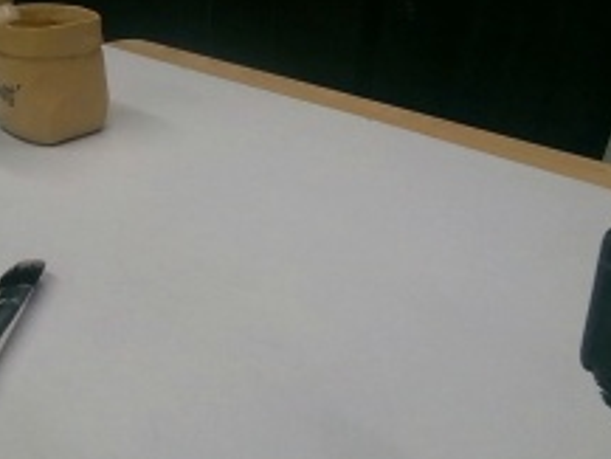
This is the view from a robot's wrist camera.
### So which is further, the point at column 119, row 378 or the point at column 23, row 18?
I'd go with the point at column 23, row 18.

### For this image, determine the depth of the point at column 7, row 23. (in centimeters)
It's 36.7 cm away.

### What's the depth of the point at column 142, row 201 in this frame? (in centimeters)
The camera is 33.2 cm from the point at column 142, row 201.

